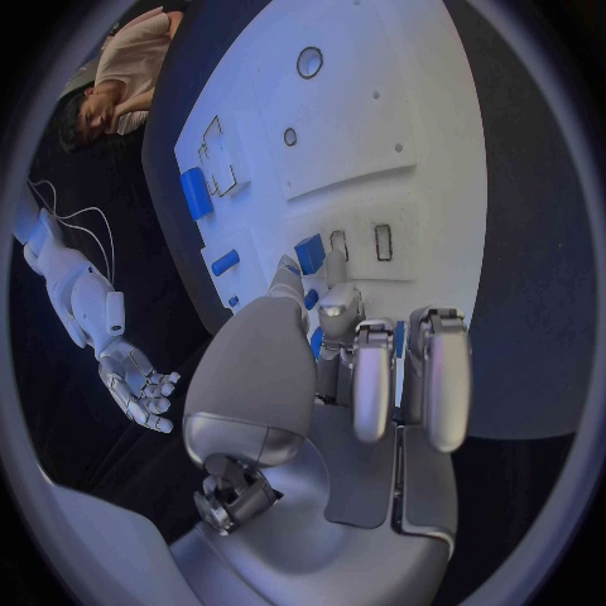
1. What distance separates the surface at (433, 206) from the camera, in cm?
Roughly 9.3 centimeters.
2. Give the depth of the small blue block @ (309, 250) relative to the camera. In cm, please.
Roughly 13.4 centimeters.
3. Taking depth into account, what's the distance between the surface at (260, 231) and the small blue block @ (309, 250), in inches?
Roughly 3.0 inches.
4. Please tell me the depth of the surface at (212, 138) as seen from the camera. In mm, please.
Roughly 137 millimeters.
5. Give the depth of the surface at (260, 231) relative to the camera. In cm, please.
Roughly 18.0 centimeters.
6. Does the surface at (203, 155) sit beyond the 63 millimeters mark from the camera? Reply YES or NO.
YES.
